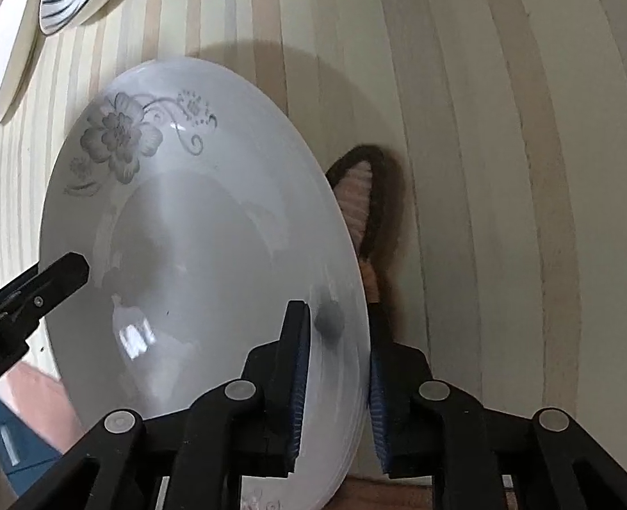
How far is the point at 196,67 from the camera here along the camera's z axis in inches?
4.79

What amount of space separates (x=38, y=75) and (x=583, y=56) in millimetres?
408

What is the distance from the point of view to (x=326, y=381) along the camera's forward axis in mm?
112

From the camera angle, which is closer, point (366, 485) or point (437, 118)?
point (437, 118)

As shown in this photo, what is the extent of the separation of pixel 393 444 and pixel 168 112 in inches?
5.59

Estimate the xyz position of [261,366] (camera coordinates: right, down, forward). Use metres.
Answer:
(-0.012, 0.027, 0.092)

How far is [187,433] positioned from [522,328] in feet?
0.327

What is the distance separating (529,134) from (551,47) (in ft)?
0.102

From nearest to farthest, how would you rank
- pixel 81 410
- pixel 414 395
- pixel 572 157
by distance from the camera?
pixel 414 395, pixel 572 157, pixel 81 410

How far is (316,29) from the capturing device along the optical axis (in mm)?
137

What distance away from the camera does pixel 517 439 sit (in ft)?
0.221

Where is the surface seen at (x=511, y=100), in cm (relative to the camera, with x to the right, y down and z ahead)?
(6.2, -4.7, 10.6)

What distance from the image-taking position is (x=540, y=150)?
0.103 metres

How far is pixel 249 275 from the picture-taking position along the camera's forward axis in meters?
0.153

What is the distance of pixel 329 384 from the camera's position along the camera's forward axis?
4.35 inches

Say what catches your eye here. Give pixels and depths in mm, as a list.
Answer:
- grey flower (120, 139): 162 mm

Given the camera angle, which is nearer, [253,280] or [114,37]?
[253,280]

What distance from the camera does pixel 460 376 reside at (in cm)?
12.2
